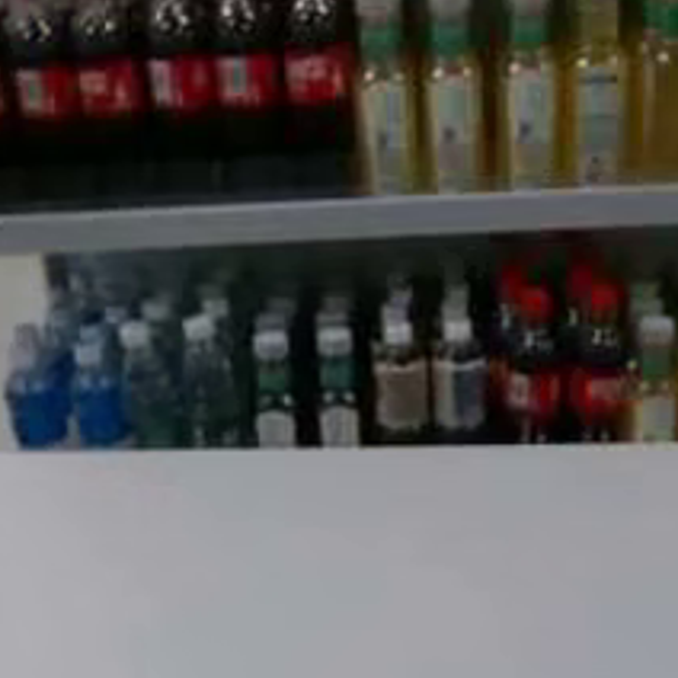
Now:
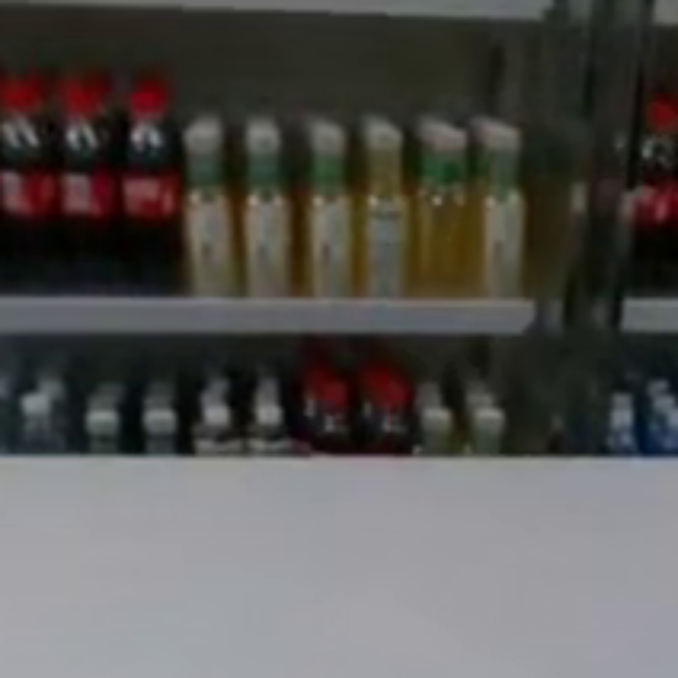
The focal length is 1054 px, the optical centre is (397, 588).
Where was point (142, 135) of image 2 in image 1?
[306, 3]
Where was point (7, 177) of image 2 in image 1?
[157, 66]
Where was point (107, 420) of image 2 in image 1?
[276, 343]
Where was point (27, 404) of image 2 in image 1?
[189, 327]
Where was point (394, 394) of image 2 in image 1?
[604, 301]
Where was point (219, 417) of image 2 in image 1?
[400, 334]
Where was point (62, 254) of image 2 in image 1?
[223, 152]
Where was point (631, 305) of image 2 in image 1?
out of view
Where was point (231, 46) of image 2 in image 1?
out of view
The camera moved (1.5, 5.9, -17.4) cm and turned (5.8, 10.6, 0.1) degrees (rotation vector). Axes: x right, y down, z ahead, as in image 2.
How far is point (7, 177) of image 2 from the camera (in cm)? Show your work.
Match in image 1: (157, 66)
Lens distortion: small
With the camera's turn undone = (157, 66) rotated by (-5.8, -10.6, -0.1) degrees = (-44, 167)
Shift in x = -44 - 7 = -51 px
Pixels from centre = -44 - 397 = -441 px
Depth = (focal length * move right - pixels from centre * move ahead) / shift = (1054 * 1.5 - (-441) * (-17.4)) / (-51) = (1581 - 7673.4) / (-51) = -6092.4 / (-51) = 119.5 cm
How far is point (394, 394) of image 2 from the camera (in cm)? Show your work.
Match in image 1: (604, 301)
Lens distortion: small
With the camera's turn undone = (604, 301) rotated by (-5.8, -10.6, -0.1) degrees = (404, 417)
Shift in y = 417 - 394 = 23 px
Pixels from centre = 417 - 588 = -171 px
Depth = (focal length * move down - pixels from centre * move ahead) / shift = (1054 * 5.9 - (-171) * (-17.4)) / 23 = (6218.6 - 2975.4) / 23 = 3243.2 / 23 = 141.0 cm
